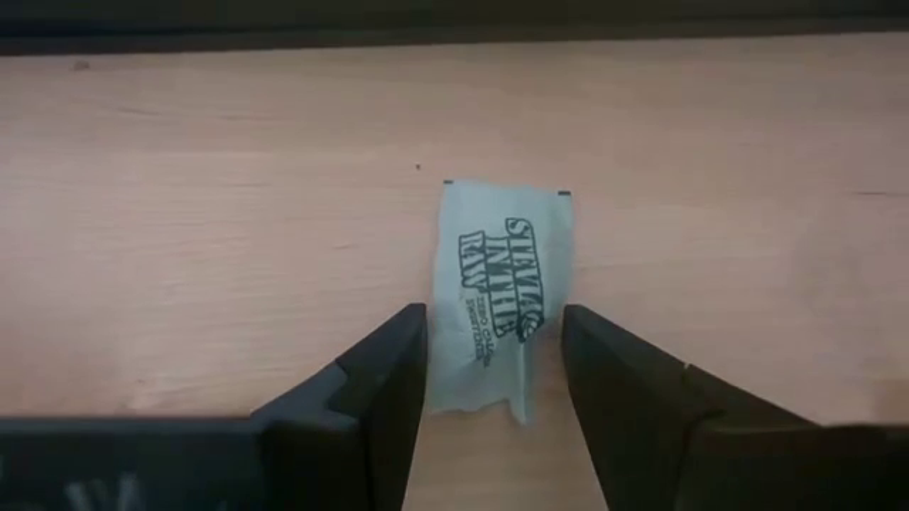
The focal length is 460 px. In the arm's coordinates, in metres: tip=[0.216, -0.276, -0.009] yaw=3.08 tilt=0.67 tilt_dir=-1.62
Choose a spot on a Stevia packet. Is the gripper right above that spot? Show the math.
Stevia packet: pixel (500, 290)
Going straight down, the gripper lands at: (498, 334)
Offset right in the picture ~ 0.001 m
Offset up in the picture ~ 0.010 m
Picture right, in the arm's axes = (cos(yaw), sin(yaw)) = (cos(3.08), sin(3.08)) = (-0.998, 0.062)
Picture up, in the arm's axes = (-sin(yaw), cos(yaw)) = (-0.062, -0.998)
Move = offset right * picture right + offset up * picture up = 0.001 * (-0.998, 0.062) + 0.010 * (-0.062, -0.998) = (-0.002, -0.010) m
Goal = tip + move = (0.216, -0.276) + (-0.002, -0.010) = (0.214, -0.286) m
Length of the move = sqrt((-0.002)**2 + (-0.010)**2) = 0.010 m
Lined up (within 0.02 m)? 0.010 < 0.02, so yes
